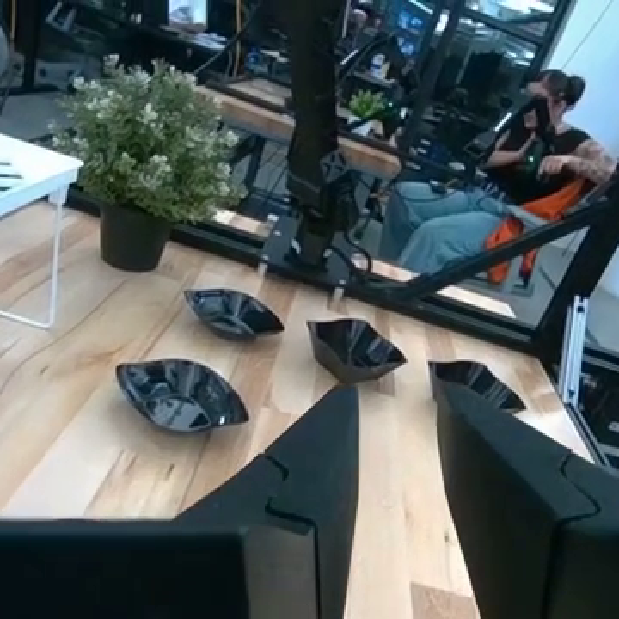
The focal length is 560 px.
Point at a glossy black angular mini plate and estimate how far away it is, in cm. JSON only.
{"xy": [177, 392], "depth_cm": 44.9}
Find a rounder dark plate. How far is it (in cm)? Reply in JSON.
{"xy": [231, 310], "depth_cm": 58.8}
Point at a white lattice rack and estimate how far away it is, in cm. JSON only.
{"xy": [24, 174], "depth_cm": 40.1}
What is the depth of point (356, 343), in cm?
60.6
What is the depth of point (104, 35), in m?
3.54
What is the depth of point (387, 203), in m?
2.30
